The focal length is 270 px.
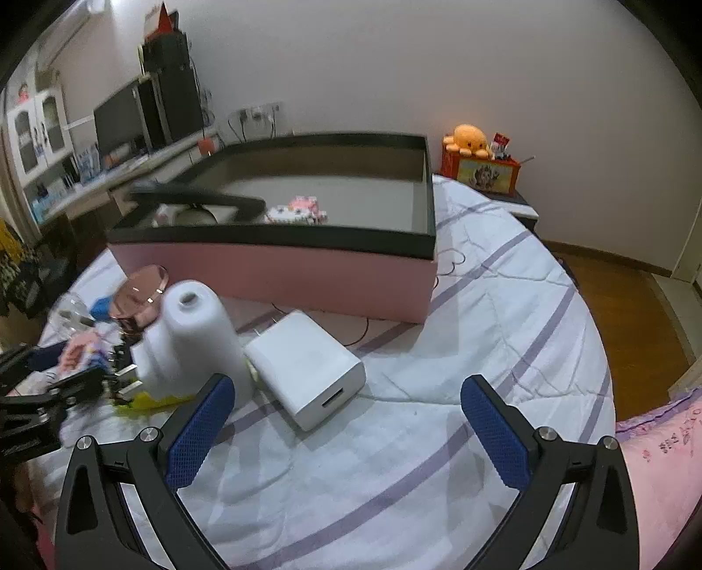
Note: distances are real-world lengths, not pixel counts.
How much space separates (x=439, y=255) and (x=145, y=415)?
0.732ft

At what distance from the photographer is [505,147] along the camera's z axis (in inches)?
37.11

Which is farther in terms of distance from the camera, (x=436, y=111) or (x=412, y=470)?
(x=436, y=111)

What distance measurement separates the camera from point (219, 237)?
0.465 feet

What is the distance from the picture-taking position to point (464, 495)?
0.268 ft

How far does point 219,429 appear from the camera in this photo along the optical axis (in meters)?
0.088

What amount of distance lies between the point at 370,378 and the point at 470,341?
2.33 inches

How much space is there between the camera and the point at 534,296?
0.509 feet

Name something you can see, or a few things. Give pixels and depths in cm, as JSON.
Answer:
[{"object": "white charger block", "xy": [307, 368], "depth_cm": 11.3}]

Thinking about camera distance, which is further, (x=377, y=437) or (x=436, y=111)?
(x=436, y=111)

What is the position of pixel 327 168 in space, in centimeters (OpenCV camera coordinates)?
(-2.4, -16.5, 31.0)

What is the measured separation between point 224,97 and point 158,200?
1274 millimetres

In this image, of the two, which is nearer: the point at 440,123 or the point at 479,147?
the point at 479,147

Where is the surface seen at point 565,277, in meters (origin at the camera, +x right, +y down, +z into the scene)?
(0.182, -0.019, 0.169)

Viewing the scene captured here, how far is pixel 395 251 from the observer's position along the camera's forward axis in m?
0.123

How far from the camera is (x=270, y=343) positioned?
0.124 metres

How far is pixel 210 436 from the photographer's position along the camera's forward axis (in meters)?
0.081

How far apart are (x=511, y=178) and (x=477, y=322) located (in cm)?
110.8
